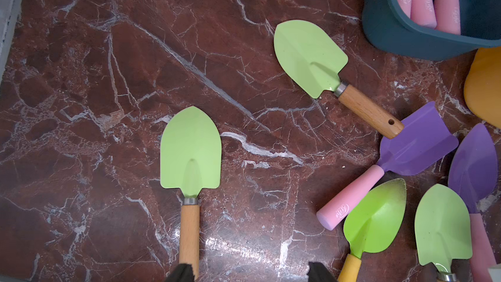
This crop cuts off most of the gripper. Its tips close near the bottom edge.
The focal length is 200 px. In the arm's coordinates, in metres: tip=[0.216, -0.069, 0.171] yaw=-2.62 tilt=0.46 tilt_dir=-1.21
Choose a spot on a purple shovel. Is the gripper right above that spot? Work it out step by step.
Purple shovel: pixel (425, 141)
Going straight down, the gripper lands at: (239, 201)
Gap right in the picture ≈ 0.248 m
Gap up in the picture ≈ 0.074 m
Picture right, in the arm's axes = (cos(yaw), sin(yaw)) = (cos(-2.62), sin(-2.62)) = (-0.867, -0.498)
Picture up, in the arm's axes = (-sin(yaw), cos(yaw)) = (0.498, -0.867)
Move = gap right · picture right + gap up · picture up = 0.248 · (-0.867, -0.498) + 0.074 · (0.498, -0.867) = (-0.178, -0.188) m
Goal = tip + move = (0.216, -0.069) + (-0.178, -0.188) = (0.038, -0.257) m
Length of the move = √((-0.178)² + (-0.188)²) = 0.259 m
Lined up (within 0.02 m)? 0.259 ≥ 0.02, so no
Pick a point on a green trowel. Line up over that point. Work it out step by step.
Green trowel: pixel (310, 56)
Going straight down, the gripper lands at: (239, 201)
Gap right in the picture ≈ 0.092 m
Gap up in the picture ≈ 0.177 m
Picture right, in the arm's axes = (cos(yaw), sin(yaw)) = (cos(-2.62), sin(-2.62)) = (-0.867, -0.498)
Picture up, in the arm's axes = (-sin(yaw), cos(yaw)) = (0.498, -0.867)
Move = gap right · picture right + gap up · picture up = 0.092 · (-0.867, -0.498) + 0.177 · (0.498, -0.867) = (0.008, -0.199) m
Goal = tip + move = (0.216, -0.069) + (0.008, -0.199) = (0.224, -0.268) m
Length of the move = √(0.008² + (-0.199)²) = 0.199 m
Lined up before the move (within 0.02 m)? 0.199 ≥ 0.02, so no
